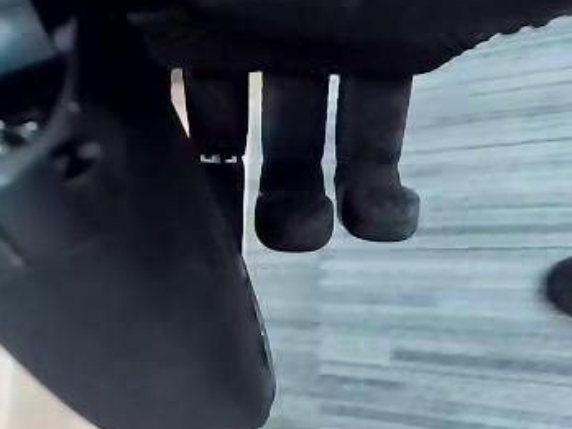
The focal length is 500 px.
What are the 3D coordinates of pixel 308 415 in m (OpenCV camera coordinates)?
(0.027, 0.249, 0.629)

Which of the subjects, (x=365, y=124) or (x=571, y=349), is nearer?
(x=365, y=124)

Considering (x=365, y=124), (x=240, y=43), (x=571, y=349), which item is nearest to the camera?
(x=240, y=43)

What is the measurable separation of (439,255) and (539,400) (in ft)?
0.575

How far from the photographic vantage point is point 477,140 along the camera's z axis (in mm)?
577

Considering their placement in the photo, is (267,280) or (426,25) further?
(267,280)

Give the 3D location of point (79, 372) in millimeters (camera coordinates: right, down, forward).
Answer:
(-28, 21, 67)

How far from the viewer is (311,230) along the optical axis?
13.1 cm

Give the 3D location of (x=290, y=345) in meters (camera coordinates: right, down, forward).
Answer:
(0.005, 0.169, 0.647)

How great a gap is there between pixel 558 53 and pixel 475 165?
14.8cm

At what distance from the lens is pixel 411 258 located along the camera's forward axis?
595 mm

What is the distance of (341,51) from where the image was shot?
7.3 cm

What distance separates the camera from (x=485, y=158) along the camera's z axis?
57.2cm

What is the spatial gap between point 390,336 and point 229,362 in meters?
0.544

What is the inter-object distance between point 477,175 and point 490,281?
12.0 cm

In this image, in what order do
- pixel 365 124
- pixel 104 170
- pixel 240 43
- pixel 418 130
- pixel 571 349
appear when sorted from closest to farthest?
pixel 104 170, pixel 240 43, pixel 365 124, pixel 571 349, pixel 418 130

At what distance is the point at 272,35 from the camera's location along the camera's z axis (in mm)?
63

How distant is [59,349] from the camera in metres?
0.062

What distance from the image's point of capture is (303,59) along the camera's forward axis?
78mm

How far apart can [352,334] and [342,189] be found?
0.510 meters

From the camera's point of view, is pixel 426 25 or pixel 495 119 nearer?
pixel 426 25

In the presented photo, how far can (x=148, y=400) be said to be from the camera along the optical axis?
0.079 metres

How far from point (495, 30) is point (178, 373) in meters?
0.066
